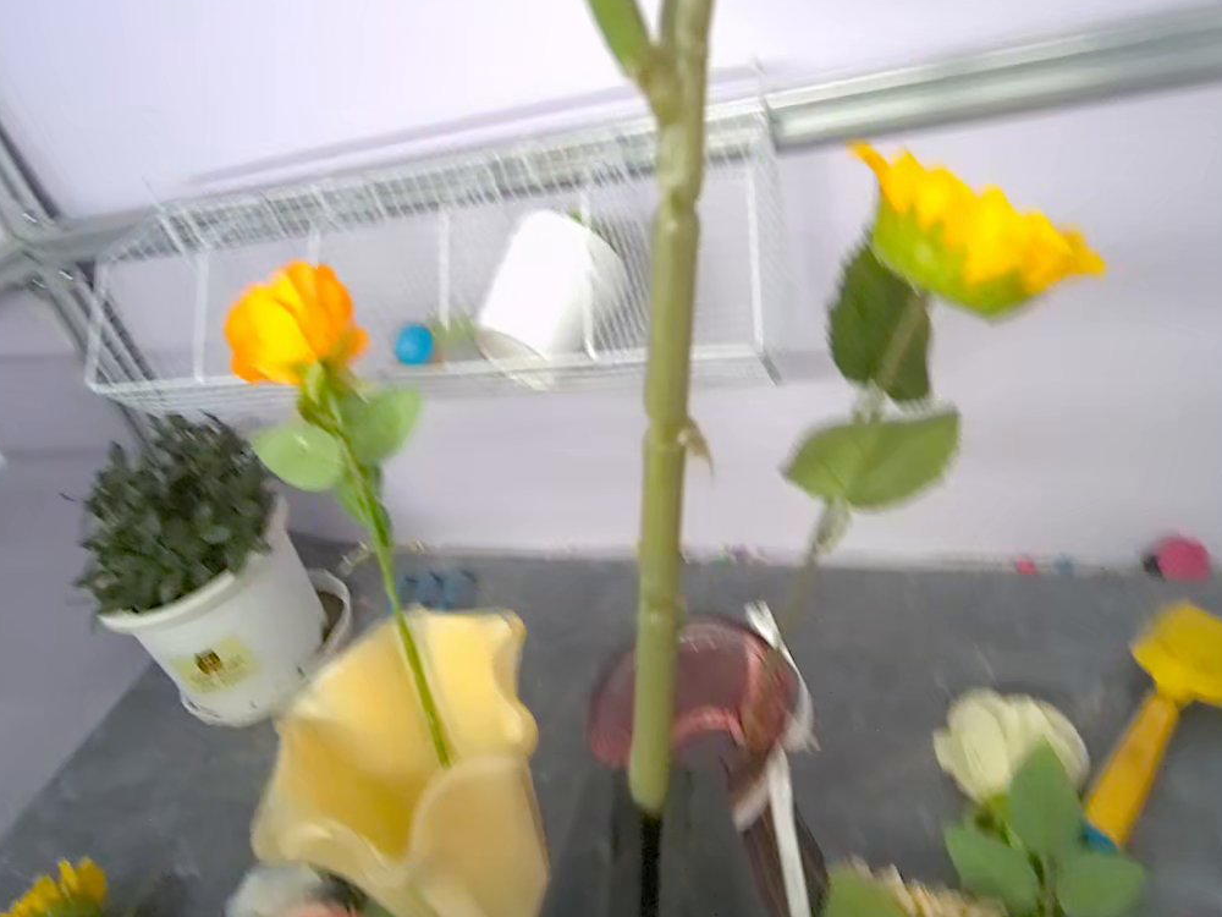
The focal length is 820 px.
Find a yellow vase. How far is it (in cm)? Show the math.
Location: (357, 758)
Endpoints: (279, 742), (536, 800)
Size in the image = √((536 - 279)² + (800 - 742)²) = 263 px
Physical size ≈ 13.5 cm
Distance = focal length × physical size / size in the image = 820 × 13.5 / 263 = 42.1 cm
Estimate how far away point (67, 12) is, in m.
0.69
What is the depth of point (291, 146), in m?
0.69
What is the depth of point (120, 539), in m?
0.69
